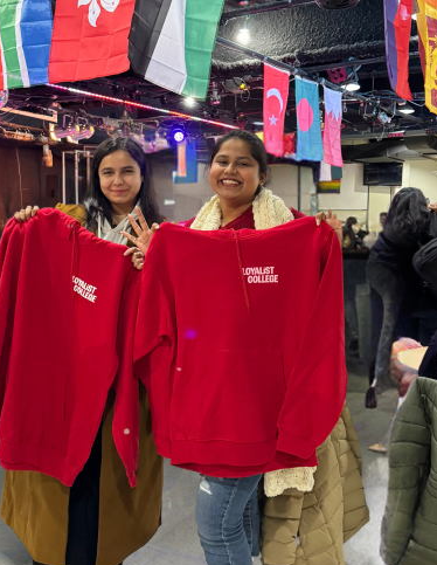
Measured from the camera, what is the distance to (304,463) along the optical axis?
1687 millimetres

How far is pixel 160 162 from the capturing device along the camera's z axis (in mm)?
13405

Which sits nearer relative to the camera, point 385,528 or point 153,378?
point 153,378

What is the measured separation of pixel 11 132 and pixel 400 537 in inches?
431

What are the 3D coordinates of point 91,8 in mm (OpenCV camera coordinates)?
(-464, -1002, 2064)

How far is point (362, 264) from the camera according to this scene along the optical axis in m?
5.47

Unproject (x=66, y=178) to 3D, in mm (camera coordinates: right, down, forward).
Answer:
(-3477, -2371, 12779)

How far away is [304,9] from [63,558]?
225 inches

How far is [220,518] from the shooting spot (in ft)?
5.51

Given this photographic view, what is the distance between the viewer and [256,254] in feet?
5.46

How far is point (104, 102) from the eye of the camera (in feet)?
31.5

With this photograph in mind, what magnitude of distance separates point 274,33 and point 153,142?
21.3 ft

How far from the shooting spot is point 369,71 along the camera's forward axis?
7.79m

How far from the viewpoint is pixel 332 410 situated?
5.39ft

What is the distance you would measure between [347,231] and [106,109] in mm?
6196

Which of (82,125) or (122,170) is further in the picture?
(82,125)

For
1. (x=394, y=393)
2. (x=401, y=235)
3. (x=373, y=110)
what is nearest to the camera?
(x=401, y=235)

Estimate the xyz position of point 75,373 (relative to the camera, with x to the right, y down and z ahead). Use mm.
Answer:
(-473, 302, 1838)

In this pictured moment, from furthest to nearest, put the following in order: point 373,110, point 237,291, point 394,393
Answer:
point 373,110 → point 394,393 → point 237,291

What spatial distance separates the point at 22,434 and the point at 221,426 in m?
0.69

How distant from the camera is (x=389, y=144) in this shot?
10.7 m

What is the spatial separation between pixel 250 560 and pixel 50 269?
1150 millimetres

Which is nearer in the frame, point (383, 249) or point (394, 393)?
point (383, 249)
